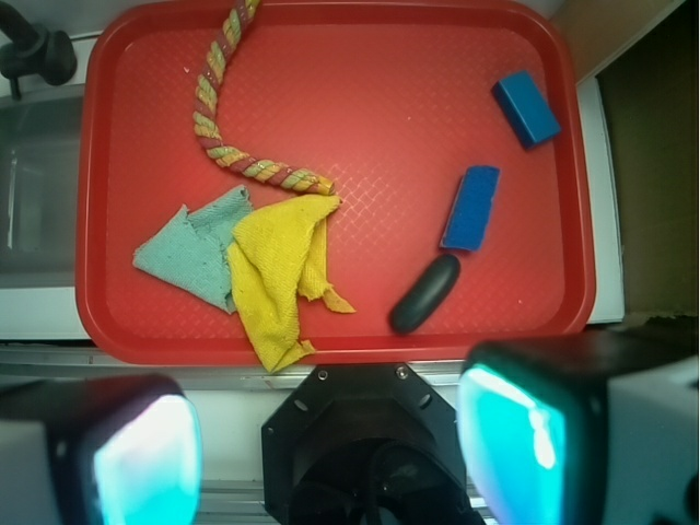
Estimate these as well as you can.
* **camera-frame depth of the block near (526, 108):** 284 millimetres.
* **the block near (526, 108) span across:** 35 millimetres.
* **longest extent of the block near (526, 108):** 62 millimetres.
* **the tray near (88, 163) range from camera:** 279 millimetres.
